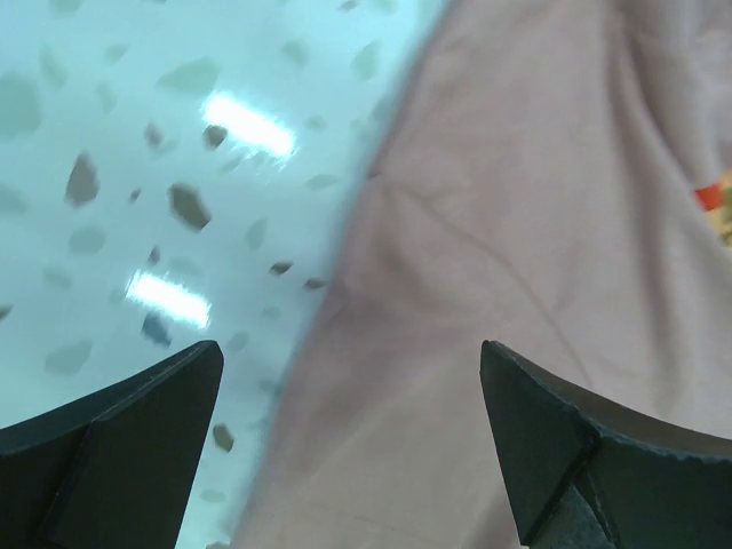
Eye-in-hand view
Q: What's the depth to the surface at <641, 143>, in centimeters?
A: 22.1 centimeters.
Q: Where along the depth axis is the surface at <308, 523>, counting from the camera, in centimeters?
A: 21.7 centimeters.
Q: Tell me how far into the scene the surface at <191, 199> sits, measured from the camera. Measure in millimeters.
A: 189 millimeters.
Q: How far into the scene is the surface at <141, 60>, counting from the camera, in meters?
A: 0.179 meters.
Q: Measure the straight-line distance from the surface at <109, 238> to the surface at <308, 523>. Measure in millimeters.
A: 161 millimeters.
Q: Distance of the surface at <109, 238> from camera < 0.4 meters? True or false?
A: True.
